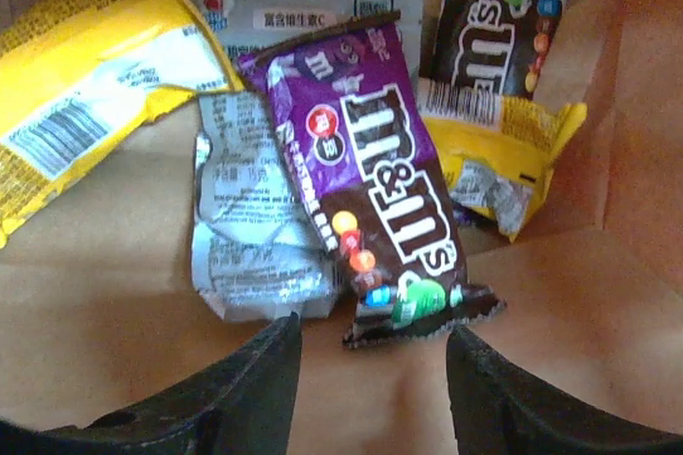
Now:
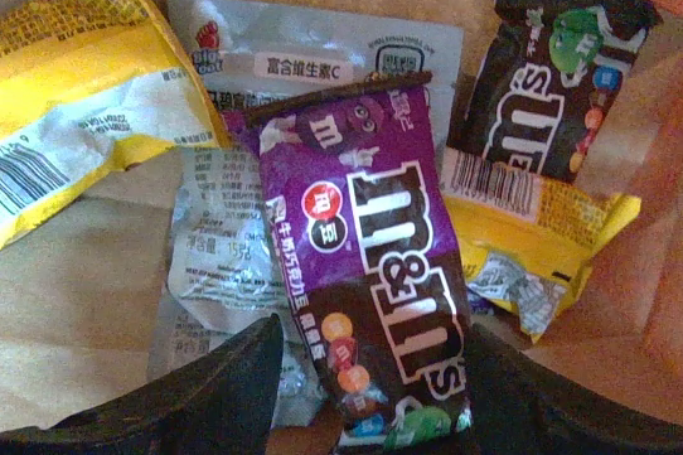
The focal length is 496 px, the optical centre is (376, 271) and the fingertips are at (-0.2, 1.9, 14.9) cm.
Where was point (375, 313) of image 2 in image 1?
[374, 210]
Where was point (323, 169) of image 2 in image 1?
[320, 96]
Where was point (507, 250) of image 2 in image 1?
[478, 156]
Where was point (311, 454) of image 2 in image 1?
[334, 332]
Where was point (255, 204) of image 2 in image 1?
[267, 134]
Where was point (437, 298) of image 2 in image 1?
[424, 195]
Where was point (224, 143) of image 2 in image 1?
[237, 85]
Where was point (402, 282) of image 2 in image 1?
[394, 185]
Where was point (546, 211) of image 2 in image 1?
[507, 121]
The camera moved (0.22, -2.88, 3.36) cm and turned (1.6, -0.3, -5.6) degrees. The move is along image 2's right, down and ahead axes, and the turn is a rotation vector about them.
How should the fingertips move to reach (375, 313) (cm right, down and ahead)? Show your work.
Match in image 1: (374, 210)
Lens distortion: small
Corrected for the turn = (374, 210) rotated by (-1.6, 0.3, 5.6) degrees = (382, 224)
Parallax in y = 224 - 313 = -89 px
Pixels from centre = 224 - 271 = -47 px
Depth = (focal length * move down - pixels from centre * move ahead) / parallax = (496 * (-2.88) - (-47) * 3.36) / (-89) = (-1428.48 - (-157.92)) / (-89) = -1270.56 / (-89) = 14.3 cm
Right of the camera = (x - centre x) * depth / focal length = (375 - 376) * 14.3 / 496 = 0.0 cm
Down from the camera = (y - centre y) * depth / focal length = (313 - 271) * 14.3 / 496 = 1.2 cm
Offset = (right, down, depth) - fingertips = (0.0, 1.2, 14.3) - (-0.2, 1.9, 14.9) = (0.2, -0.7, -0.6) cm
Would the fingertips close on that exact spot? yes
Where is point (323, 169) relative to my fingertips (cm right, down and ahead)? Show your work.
Match in image 1: (320, 96)
Lens distortion: small
Corrected for the turn = (320, 96) rotated by (-1.6, 0.3, 5.6) degrees = (340, 107)
Parallax in y = 107 - 169 = -62 px
Pixels from centre = 107 - 271 = -164 px
Depth = (focal length * move down - pixels from centre * move ahead) / parallax = (496 * (-2.88) - (-164) * 3.36) / (-62) = (-1428.48 - (-551.04)) / (-62) = -877.44 / (-62) = 14.2 cm
Right of the camera = (x - centre x) * depth / focal length = (323 - 376) * 14.2 / 496 = -1.5 cm
Down from the camera = (y - centre y) * depth / focal length = (169 - 271) * 14.2 / 496 = -2.9 cm
Offset = (right, down, depth) - fingertips = (-1.5, -2.9, 14.2) - (-0.2, 1.9, 14.9) = (-1.3, -4.8, -0.7) cm
Would the fingertips close on that exact spot? no
